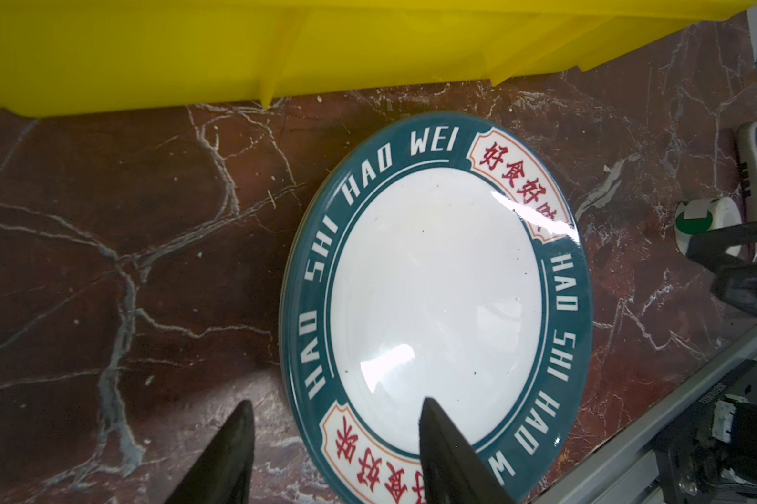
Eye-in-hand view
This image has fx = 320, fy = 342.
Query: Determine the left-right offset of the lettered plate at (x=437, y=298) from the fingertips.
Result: Right: 61 mm
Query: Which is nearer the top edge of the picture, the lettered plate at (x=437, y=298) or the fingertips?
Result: The lettered plate at (x=437, y=298)
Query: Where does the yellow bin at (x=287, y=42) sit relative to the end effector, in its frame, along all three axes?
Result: Left: 14 mm, then up: 92 mm, then forward: 58 mm
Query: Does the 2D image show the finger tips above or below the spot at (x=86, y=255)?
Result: Below
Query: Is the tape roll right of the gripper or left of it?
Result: Right
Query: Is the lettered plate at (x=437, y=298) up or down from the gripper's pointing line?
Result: Down
